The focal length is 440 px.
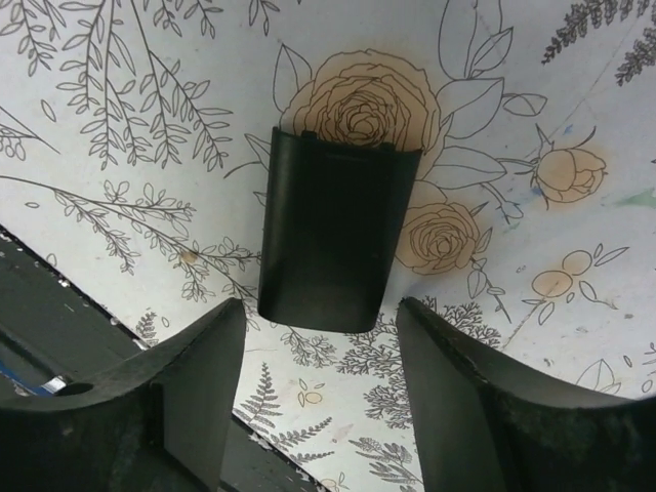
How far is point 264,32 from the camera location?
0.103 m

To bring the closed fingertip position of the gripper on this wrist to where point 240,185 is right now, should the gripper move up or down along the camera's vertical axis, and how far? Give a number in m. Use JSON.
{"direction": "up", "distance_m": 0.037}

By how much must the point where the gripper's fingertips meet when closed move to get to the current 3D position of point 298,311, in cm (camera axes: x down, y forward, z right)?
(0.1, -0.8, -0.7)

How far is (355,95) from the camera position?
111 millimetres

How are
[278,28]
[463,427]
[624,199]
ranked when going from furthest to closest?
[624,199] → [278,28] → [463,427]

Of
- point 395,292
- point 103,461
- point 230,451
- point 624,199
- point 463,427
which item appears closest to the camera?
point 103,461

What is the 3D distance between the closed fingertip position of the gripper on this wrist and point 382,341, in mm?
30

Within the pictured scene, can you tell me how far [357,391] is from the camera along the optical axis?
0.591ft

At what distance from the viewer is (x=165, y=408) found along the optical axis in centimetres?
7.6

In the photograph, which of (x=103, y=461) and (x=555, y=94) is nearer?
(x=103, y=461)

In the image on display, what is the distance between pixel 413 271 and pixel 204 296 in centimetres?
7.2

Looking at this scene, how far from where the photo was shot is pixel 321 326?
145 mm

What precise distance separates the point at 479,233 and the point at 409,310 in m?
0.032

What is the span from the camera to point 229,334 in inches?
4.89

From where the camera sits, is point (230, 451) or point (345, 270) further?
point (230, 451)

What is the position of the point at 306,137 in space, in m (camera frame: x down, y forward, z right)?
(-0.028, 0.115, -0.005)

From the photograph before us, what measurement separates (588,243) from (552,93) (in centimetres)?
5.0

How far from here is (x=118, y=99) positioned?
0.114m

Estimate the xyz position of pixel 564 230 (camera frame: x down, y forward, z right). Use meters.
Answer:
(-0.005, 0.131, 0.069)

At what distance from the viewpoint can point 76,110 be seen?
116mm

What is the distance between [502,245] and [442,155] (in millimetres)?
37

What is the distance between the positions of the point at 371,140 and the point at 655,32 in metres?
0.067

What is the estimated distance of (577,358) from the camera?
0.534ft

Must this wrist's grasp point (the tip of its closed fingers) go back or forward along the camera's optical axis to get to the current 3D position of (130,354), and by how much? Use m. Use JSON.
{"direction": "forward", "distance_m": 0.023}

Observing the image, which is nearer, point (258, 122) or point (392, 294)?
point (258, 122)

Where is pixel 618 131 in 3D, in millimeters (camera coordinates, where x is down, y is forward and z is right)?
(-29, 113, 74)
